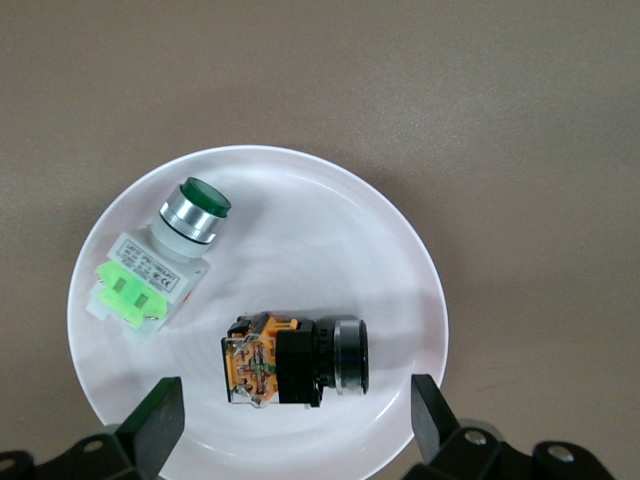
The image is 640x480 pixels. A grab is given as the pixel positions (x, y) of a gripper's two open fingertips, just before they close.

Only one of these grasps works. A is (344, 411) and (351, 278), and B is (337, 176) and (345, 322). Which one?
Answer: A

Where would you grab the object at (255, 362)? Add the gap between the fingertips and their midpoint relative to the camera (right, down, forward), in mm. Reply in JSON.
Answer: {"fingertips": [[216, 367], [389, 357]], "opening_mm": 90, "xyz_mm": [-10, 62, 199]}

